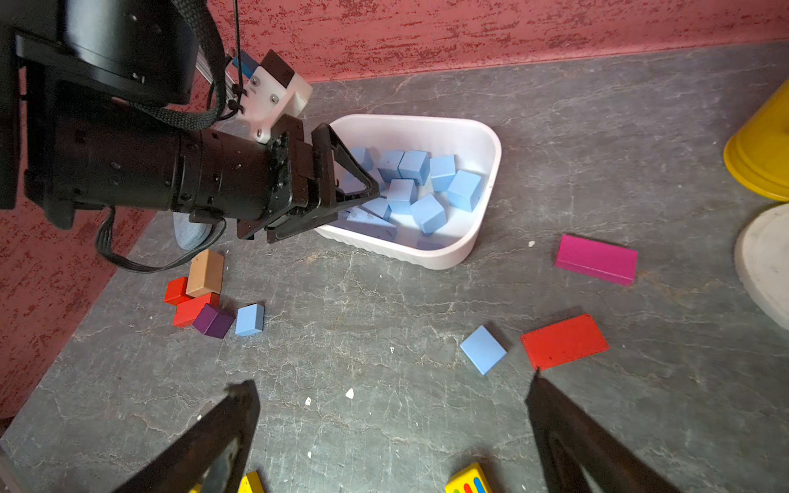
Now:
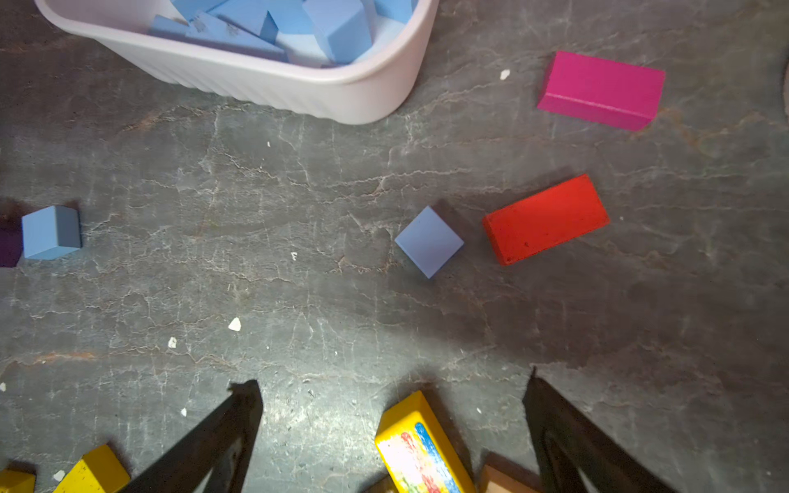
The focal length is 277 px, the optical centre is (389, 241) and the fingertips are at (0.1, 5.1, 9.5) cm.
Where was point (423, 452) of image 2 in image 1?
out of view
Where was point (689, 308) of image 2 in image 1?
[689, 423]
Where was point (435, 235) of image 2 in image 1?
[487, 345]
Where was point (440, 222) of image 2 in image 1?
[490, 336]
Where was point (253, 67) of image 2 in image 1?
[384, 246]
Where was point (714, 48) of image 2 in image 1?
[676, 234]
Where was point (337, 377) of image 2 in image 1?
[417, 443]
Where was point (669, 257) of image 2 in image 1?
[665, 380]
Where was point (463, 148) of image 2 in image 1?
[505, 288]
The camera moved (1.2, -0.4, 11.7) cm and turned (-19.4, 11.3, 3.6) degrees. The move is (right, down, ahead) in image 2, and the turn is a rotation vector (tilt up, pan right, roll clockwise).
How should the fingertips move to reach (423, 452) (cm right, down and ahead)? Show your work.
In image 1: out of view, so can't triangulate
Depth: about 13.7 cm
Right of the camera: about 1.7 cm
Down from the camera: about 9.8 cm
Offset = (right, down, depth) - fingertips = (1.7, 9.8, 13.7) - (0.1, 5.1, 9.5) = (1.6, 4.7, 4.2) cm
Between the fingers? no
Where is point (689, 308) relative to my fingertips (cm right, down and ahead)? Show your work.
In image 1: (689, 423)
Lens distortion: small
Corrected for the turn = (689, 423) rotated by (19.4, -11.3, -3.6) degrees = (570, 281)
Disparity in x = 570 - 689 = -119 px
Pixels from centre = 570 - 389 = 181 px
Depth = (focal length * move right - pixels from centre * move ahead) / disparity = (277 * 1.2 - 181 * 11.7) / (-119) = (332.4 - 2117.7) / (-119) = -1785.3 / (-119) = 15.0 cm
Right of the camera: about 16.3 cm
Down from the camera: about 3.4 cm
Offset = (right, down, depth) - fingertips = (16.3, 3.4, 15.0) - (0.1, 5.1, 9.5) = (16.2, -1.7, 5.5) cm
Between the fingers? no
